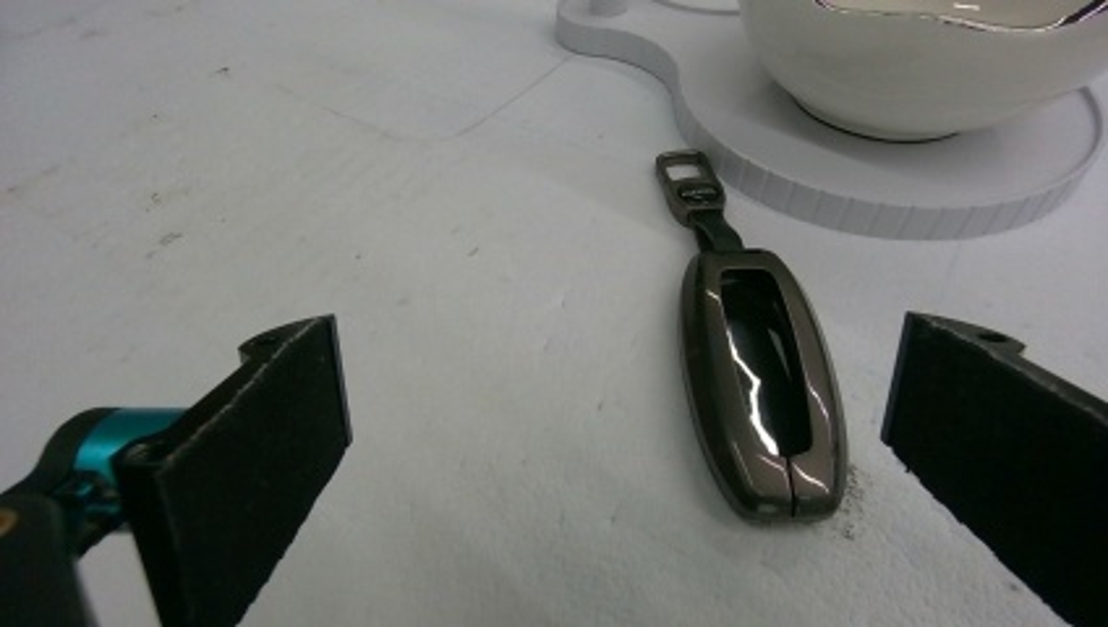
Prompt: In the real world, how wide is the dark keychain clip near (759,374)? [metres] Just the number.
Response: 0.040

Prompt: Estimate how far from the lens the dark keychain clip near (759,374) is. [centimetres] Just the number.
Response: 15.8

